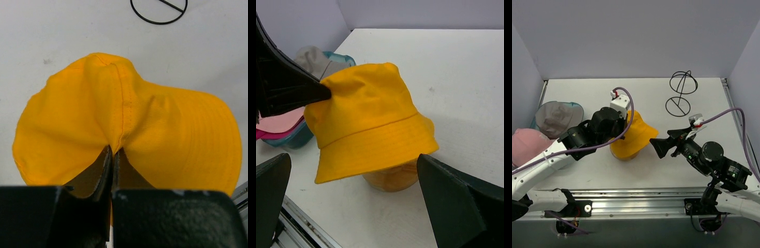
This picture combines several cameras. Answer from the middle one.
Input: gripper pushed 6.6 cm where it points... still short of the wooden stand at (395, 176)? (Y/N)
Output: Y.
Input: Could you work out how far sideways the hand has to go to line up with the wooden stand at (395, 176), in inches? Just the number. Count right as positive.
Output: 3.5
